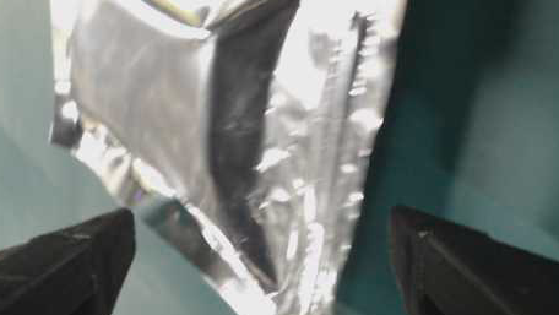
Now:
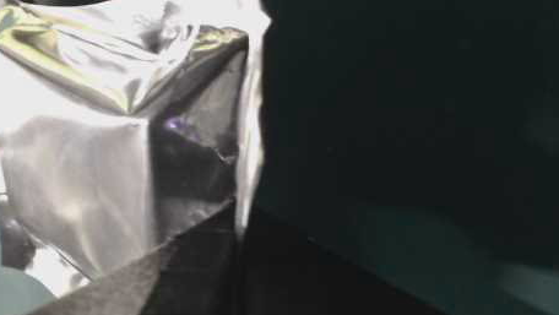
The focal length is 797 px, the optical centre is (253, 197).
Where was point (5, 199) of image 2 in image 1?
[67, 86]
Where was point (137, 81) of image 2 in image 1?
[208, 7]
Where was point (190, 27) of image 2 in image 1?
out of view
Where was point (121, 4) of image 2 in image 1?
out of view
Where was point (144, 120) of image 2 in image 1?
[210, 39]
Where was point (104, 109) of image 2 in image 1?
[179, 22]
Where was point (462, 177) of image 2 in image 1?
[447, 105]
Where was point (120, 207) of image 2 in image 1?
[179, 100]
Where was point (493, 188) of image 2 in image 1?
[467, 115]
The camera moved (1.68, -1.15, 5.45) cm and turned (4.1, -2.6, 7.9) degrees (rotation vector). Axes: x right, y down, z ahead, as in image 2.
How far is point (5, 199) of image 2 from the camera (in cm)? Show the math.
Same point in image 1: (67, 86)
Lens distortion: small
Corrected for the turn = (67, 86) rotated by (-4.1, 2.6, -7.9) degrees = (96, 168)
Parallax in x = 96 − 5 = 91 px
Pixels from centre = 96 − 253 = -157 px
Depth = (focal length × move right − pixels from centre × move ahead) ÷ parallax = (797 × 1.68 − (-157) × 5.45) ÷ 91 = (1338.96 − (-855.65)) ÷ 91 = 2194.61 ÷ 91 = 24.1 cm
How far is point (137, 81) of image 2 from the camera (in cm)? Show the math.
Same point in image 1: (208, 7)
Lens distortion: small
Corrected for the turn = (208, 7) rotated by (-4.1, 2.6, -7.9) degrees = (223, 72)
Parallax in x = 223 − 137 = 86 px
Pixels from centre = 223 − 253 = -30 px
Depth = (focal length × move right − pixels from centre × move ahead) ÷ parallax = (797 × 1.68 − (-30) × 5.45) ÷ 86 = (1338.96 − (-163.5)) ÷ 86 = 1502.46 ÷ 86 = 17.5 cm
